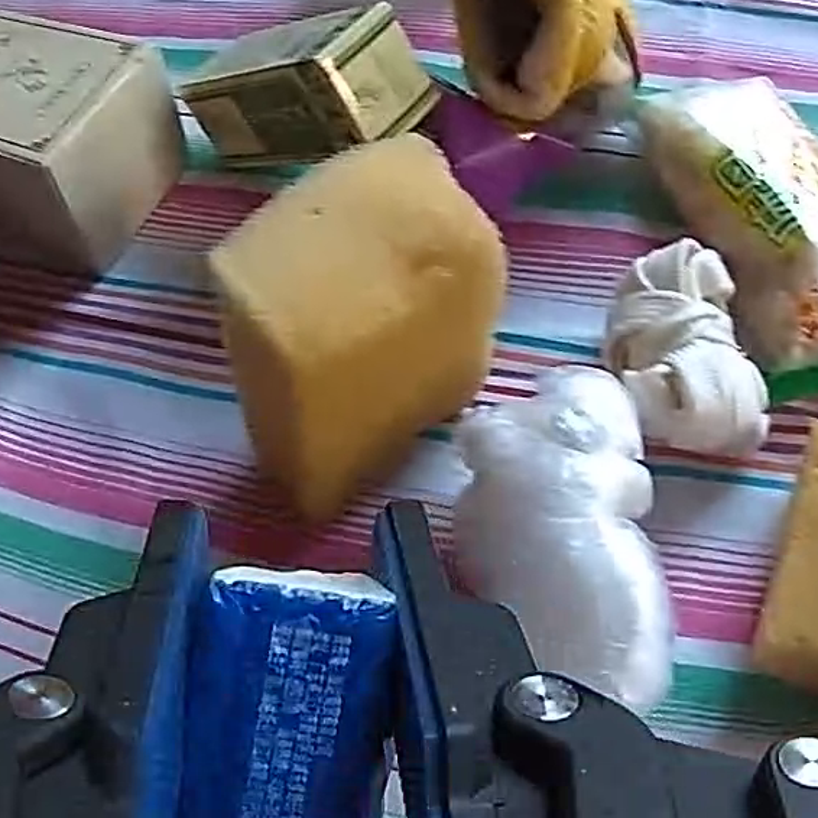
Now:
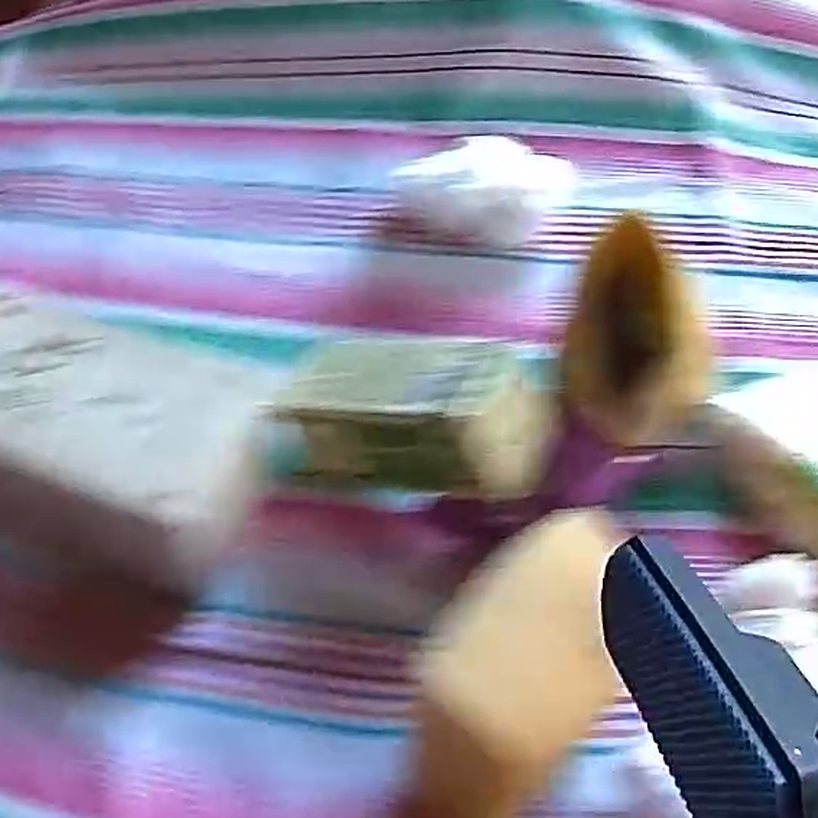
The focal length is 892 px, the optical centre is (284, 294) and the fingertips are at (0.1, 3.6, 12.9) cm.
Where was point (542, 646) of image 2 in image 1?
[325, 246]
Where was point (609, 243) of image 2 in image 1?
out of view
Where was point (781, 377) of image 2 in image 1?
[722, 89]
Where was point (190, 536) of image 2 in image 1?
[79, 189]
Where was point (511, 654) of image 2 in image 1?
[288, 251]
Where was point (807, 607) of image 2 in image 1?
[705, 297]
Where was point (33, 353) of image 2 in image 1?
out of view
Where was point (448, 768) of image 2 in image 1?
[255, 391]
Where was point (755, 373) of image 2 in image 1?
[697, 87]
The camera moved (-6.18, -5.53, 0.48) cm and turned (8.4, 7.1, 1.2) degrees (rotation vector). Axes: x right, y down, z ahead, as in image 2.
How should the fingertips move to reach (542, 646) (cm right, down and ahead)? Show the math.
Match in image 1: (325, 246)
Lens distortion: large, but it mostly cancels out here
With the camera's turn undone = (325, 246) rotated by (-8.4, -7.1, -1.2) degrees = (214, 378)
Disparity in x = 214 − 542 = -328 px
Pixels from centre = 214 − 284 = -70 px
Depth = (focal length × move right − pixels from centre × move ahead) / disparity = (892 × (-6.18) − (-70) × 0.48) / (-328) = (-5512.56 − (-33.6)) / (-328) = -5478.96 / (-328) = 16.7 cm
Right of the camera ≈ 5.3 cm
Down from the camera ≈ 7.2 cm
Offset = (right, down, depth) − fingertips = (5.3, 7.2, 16.7) − (0.1, 3.6, 12.9) = (5.2, 3.6, 3.8) cm
Between the fingers? no
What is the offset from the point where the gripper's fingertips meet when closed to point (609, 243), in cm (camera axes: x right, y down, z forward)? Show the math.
Match in image 1: out of view, so can't triangulate
Depth ≈ 22.4 cm
Right of the camera ≈ 8.6 cm
Down from the camera ≈ -1.4 cm
Offset = (right, down, depth) − fingertips = (8.6, -1.4, 22.4) − (0.1, 3.6, 12.9) = (8.5, -5.0, 9.5) cm
Between the fingers? no
